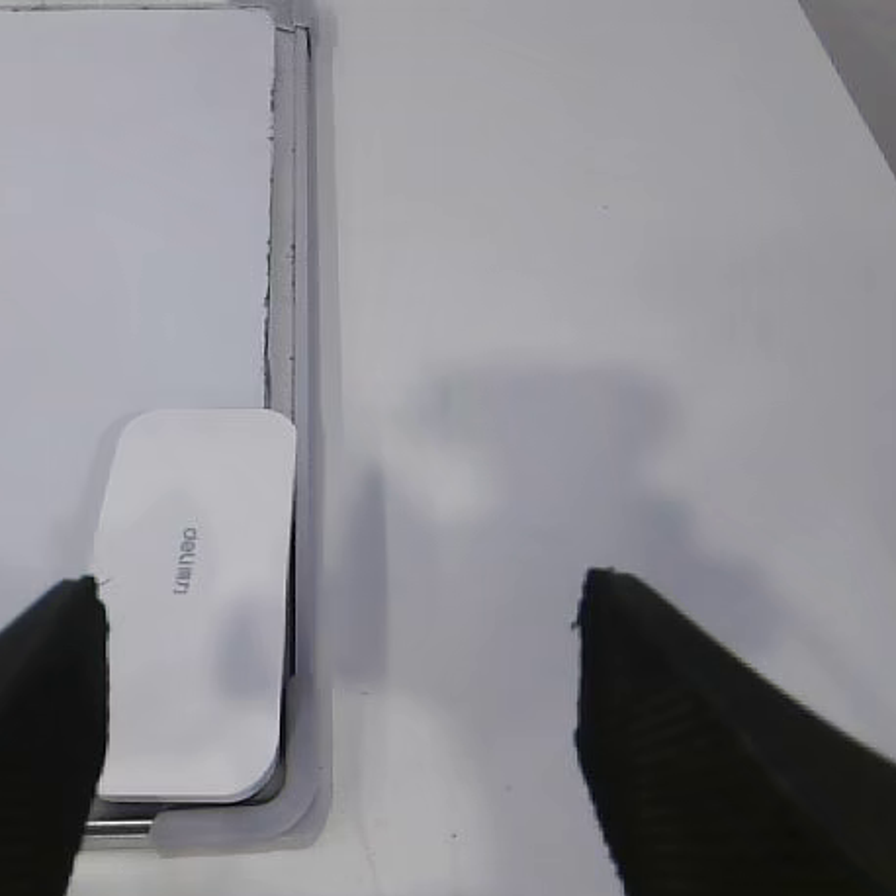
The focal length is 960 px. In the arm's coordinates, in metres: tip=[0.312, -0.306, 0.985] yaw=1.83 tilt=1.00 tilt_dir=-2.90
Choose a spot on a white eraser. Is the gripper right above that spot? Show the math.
White eraser: pixel (198, 597)
Spot straight below the gripper: (316, 876)
Gap right in the image ≈ -0.035 m
Gap up in the image ≈ 0.069 m
Image right, in the arm's axes = (cos(yaw), sin(yaw)) = (cos(1.83), sin(1.83)) = (-0.256, 0.967)
Image up, in the arm's axes = (-sin(yaw), cos(yaw)) = (-0.967, -0.256)
Move = gap right × image right + gap up × image up = -0.035 × (-0.256, 0.967) + 0.069 × (-0.967, -0.256) = (-0.058, -0.052) m
Goal = tip + move = (0.312, -0.306) + (-0.058, -0.052) = (0.254, -0.358) m
Length of the move = √((-0.058)² + (-0.052)²) = 0.078 m
Lined up (within 0.02 m)? 0.078 ≥ 0.02, so no
